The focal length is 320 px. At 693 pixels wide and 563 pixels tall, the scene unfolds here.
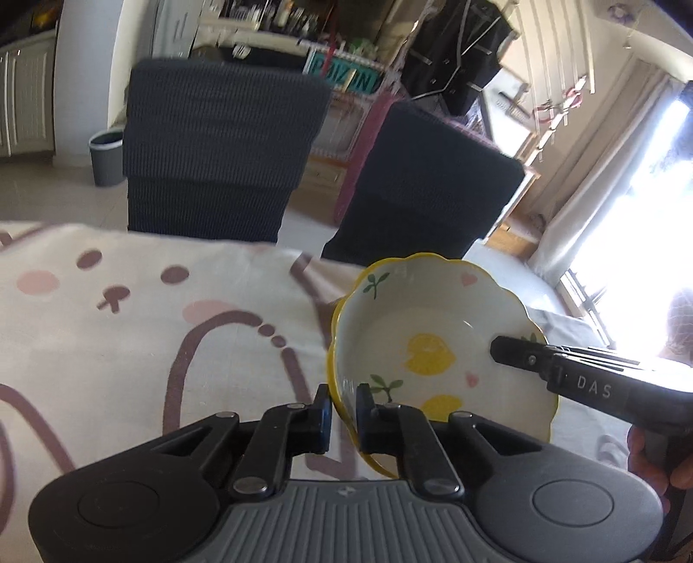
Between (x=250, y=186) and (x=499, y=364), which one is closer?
(x=499, y=364)

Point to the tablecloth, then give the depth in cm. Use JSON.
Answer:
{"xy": [130, 347], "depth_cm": 19.1}

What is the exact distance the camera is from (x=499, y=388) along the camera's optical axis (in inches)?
7.70

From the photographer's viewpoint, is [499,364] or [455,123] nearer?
[499,364]

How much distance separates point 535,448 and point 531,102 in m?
2.111

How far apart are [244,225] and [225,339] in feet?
1.795

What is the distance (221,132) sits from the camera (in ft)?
1.650

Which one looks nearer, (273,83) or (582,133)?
(273,83)

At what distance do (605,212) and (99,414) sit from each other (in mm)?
2949

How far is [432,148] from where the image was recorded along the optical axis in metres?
0.641

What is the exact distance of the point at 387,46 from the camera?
4.226 ft

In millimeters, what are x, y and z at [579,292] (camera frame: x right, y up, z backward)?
(1978, 200, -2211)

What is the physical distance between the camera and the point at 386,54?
127.9 cm

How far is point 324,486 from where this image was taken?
0.196ft

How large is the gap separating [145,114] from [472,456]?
2.172 feet

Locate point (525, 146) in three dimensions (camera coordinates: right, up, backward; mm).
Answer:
(1145, 1084, -1617)

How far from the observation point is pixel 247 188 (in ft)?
2.041

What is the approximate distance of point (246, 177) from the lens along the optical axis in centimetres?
59.8
